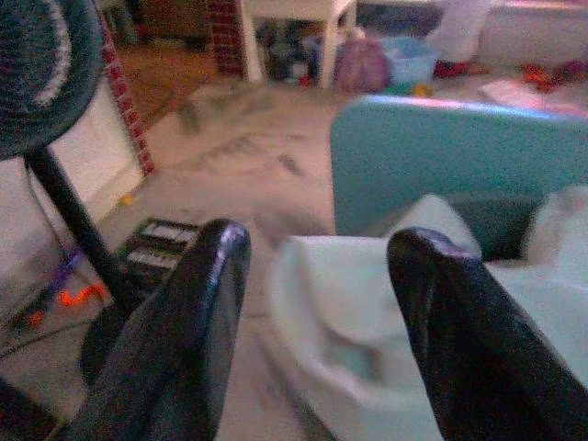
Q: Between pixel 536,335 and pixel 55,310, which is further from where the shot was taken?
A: pixel 55,310
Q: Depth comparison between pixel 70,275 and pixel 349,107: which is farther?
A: pixel 70,275
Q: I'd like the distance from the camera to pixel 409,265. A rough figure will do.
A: 9 cm
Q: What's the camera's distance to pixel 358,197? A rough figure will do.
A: 40 cm
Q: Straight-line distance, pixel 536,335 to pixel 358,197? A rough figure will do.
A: 34 cm
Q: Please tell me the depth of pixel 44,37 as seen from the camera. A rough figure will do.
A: 42 cm
